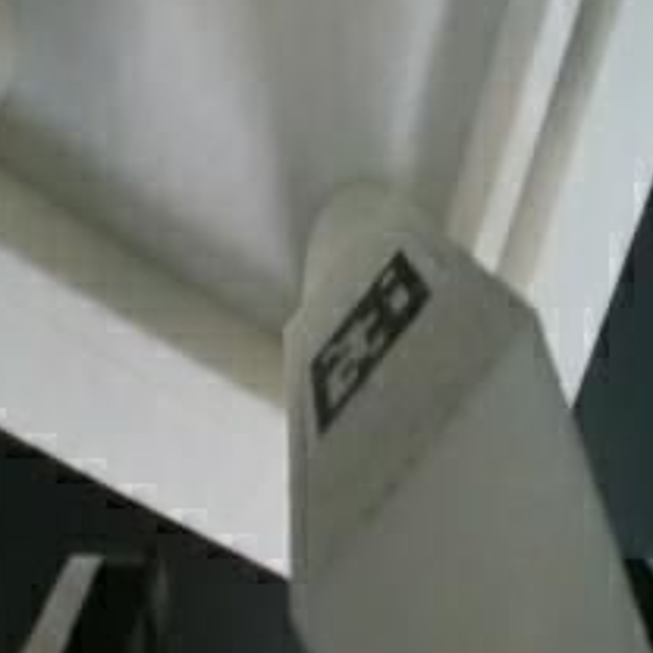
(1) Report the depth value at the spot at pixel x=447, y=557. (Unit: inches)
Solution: About 2.1 inches from the camera.
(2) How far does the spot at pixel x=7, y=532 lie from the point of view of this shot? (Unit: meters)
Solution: Roughly 0.163 meters from the viewpoint.
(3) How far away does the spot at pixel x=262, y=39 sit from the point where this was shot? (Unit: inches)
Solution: Close to 5.2 inches.
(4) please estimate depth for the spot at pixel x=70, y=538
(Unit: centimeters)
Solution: The camera is 16.5 centimeters from the spot at pixel x=70, y=538.
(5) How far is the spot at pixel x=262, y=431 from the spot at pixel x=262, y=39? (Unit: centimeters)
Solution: Roughly 5.8 centimeters.
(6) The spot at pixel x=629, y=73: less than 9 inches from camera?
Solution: Yes.
